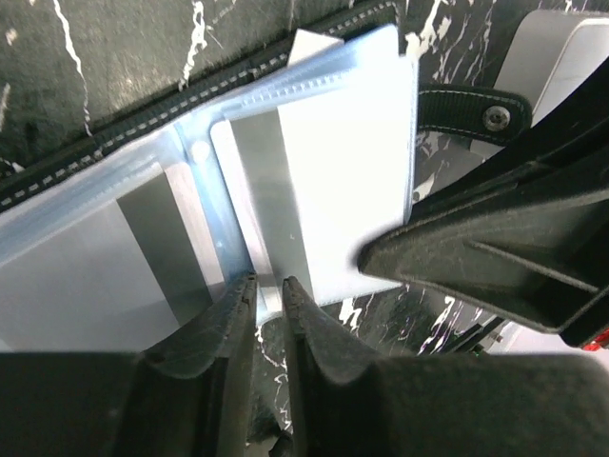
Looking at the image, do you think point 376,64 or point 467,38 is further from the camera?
point 467,38

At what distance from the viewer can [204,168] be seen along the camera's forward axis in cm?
11.3

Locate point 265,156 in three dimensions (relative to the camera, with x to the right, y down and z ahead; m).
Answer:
(-0.011, -0.020, 0.117)

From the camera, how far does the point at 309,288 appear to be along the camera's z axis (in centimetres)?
15.7

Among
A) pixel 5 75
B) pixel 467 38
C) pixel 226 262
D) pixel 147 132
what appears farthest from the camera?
pixel 467 38

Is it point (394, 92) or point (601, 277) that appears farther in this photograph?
point (601, 277)

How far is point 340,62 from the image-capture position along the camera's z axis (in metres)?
0.115

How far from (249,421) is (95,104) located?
195 millimetres

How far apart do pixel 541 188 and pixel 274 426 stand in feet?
0.662

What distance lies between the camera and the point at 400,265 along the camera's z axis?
0.489 feet

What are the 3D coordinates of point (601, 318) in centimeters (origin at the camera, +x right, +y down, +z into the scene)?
(10.4, 3.2, 15.1)

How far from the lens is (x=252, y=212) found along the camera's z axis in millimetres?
129

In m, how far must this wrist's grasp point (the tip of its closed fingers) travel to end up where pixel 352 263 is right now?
0.033

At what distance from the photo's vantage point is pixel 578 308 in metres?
0.154

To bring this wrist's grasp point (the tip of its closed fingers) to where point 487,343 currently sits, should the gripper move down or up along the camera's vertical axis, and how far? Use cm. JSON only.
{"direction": "down", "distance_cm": 13.5}

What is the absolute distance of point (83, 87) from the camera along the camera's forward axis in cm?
8.4

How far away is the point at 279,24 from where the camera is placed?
0.357 ft

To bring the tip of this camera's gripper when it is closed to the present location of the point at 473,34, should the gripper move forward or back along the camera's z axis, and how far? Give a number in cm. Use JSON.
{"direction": "forward", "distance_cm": 2.5}

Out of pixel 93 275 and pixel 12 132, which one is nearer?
pixel 12 132

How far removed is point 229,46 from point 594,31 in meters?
0.187

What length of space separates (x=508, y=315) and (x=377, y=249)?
59 mm

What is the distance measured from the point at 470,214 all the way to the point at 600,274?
2.02 inches

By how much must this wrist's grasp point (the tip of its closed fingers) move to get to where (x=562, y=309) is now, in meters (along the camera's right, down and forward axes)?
(0.109, 0.011, 0.010)

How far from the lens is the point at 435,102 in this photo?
0.171 metres

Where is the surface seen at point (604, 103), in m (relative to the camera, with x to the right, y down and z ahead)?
(0.097, -0.041, 0.140)

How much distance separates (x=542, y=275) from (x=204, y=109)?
5.48 inches

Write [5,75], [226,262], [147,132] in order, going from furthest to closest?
[226,262]
[147,132]
[5,75]
